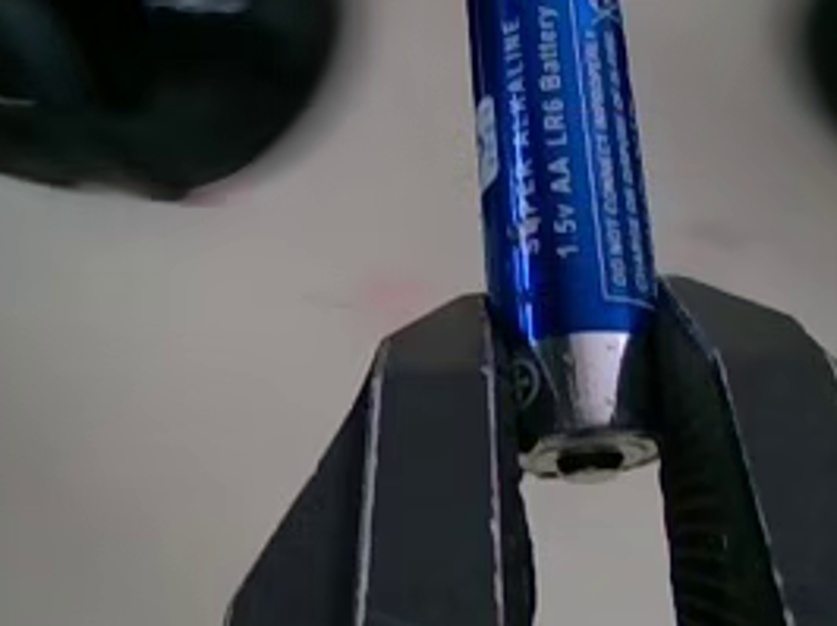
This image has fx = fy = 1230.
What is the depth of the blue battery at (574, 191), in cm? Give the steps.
Physical span: about 1.3 cm
Opposite edges: (483, 203), (642, 183)
Span in the image = sqrt((642 - 483)^2 + (203 - 183)^2) = 160 px
Distance = focal length * physical span / span in the image = 1230 * 1.3 / 160 = 10.0 cm
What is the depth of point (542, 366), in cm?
9.3
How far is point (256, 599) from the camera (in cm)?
6.5
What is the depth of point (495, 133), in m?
0.106
